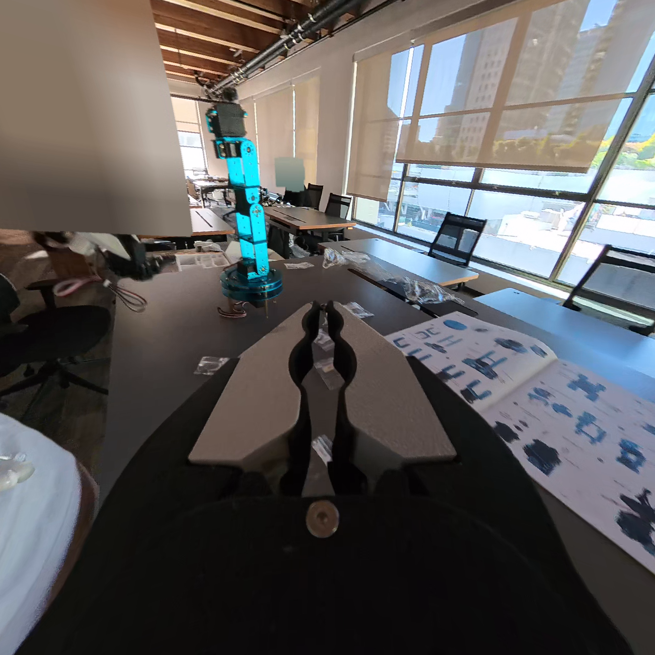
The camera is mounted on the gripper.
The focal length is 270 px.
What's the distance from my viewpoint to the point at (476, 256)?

365.8 cm.

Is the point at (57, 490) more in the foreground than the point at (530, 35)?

Yep.

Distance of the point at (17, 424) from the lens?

27.1 cm.

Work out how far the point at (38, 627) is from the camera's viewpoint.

4.2 cm.

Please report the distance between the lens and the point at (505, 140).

308.0 cm.

